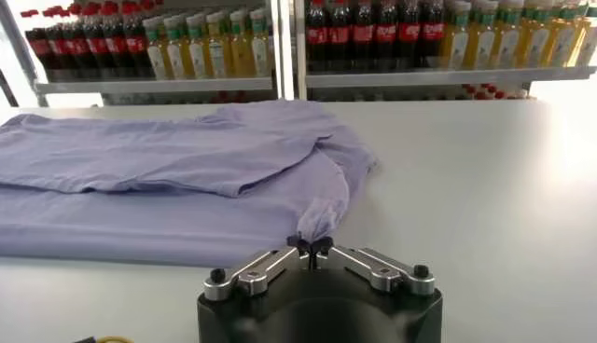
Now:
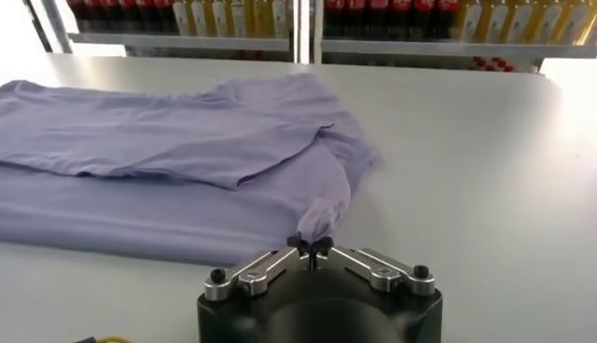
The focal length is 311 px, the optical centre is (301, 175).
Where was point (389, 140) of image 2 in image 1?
[406, 194]
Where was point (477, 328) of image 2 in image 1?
out of view
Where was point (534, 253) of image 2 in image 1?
out of view
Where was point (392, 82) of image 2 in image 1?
[392, 117]
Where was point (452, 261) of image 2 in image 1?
out of view
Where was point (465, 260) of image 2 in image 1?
out of view
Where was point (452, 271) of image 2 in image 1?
out of view
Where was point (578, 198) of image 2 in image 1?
out of view
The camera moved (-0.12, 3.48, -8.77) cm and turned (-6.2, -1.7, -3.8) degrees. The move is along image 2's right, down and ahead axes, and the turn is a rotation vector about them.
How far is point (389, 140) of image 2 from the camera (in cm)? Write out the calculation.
Match in image 1: (406, 194)
Lens distortion: small
With the camera's turn undone = (406, 194) rotated by (6.2, 1.7, 3.8) degrees = (416, 168)
Parallax in y = 168 - 140 = 28 px
Pixels from centre = 168 - 175 = -7 px
Depth = (focal length * move down - pixels from centre * move ahead) / parallax = (311 * 3.48 - (-7) * (-8.77)) / 28 = (1082.28 - 61.39) / 28 = 1020.89 / 28 = 36.5 cm
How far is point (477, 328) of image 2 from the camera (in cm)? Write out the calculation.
Match in image 1: out of view, so can't triangulate
Estimated depth ≈ 18.6 cm
